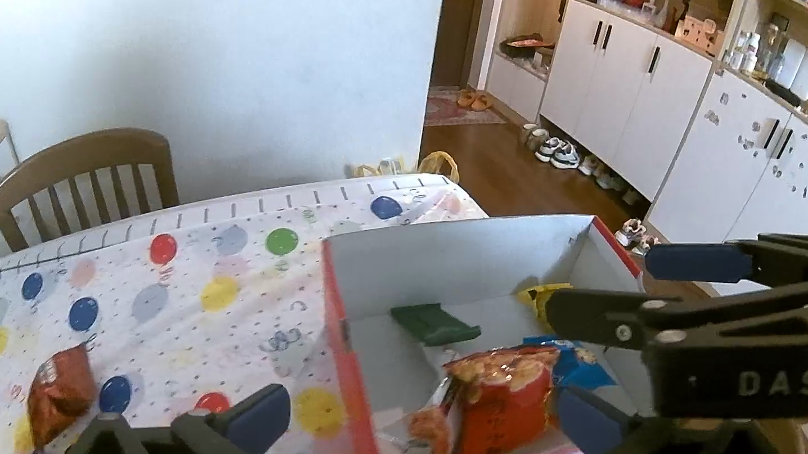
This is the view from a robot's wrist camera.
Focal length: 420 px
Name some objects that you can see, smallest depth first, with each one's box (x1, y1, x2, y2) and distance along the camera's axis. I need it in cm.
1. white cabinet: [648, 72, 791, 242]; 138.6 cm
2. white cabinet: [611, 37, 711, 200]; 150.6 cm
3. white cabinet: [573, 15, 657, 164]; 166.7 cm
4. sneaker: [615, 219, 647, 248]; 177.1 cm
5. sneaker: [578, 154, 601, 176]; 221.1 cm
6. sneaker: [551, 142, 581, 169]; 222.3 cm
7. sneaker: [535, 137, 564, 162]; 224.9 cm
8. white cabinet: [487, 53, 545, 122]; 250.9 cm
9. orange slipper: [470, 93, 493, 111]; 273.6 cm
10. orange slipper: [457, 90, 477, 108]; 274.5 cm

